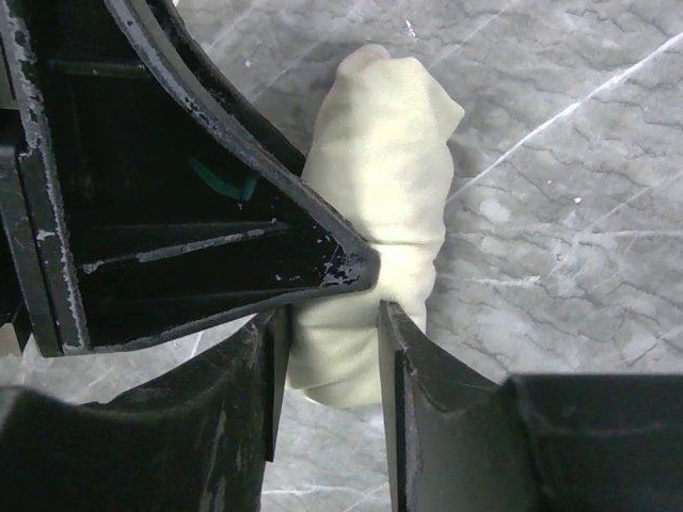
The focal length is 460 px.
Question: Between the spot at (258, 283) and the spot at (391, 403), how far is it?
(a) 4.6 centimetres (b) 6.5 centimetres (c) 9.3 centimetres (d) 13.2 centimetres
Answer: a

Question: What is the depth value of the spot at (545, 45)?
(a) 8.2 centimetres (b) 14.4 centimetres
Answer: b

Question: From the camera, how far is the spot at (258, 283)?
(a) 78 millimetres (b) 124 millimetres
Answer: b

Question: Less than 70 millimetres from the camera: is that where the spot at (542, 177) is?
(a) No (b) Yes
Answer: a

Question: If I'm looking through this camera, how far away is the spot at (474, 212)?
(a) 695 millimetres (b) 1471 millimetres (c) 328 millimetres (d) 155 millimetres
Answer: d

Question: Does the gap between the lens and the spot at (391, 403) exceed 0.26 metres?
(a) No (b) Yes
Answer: a

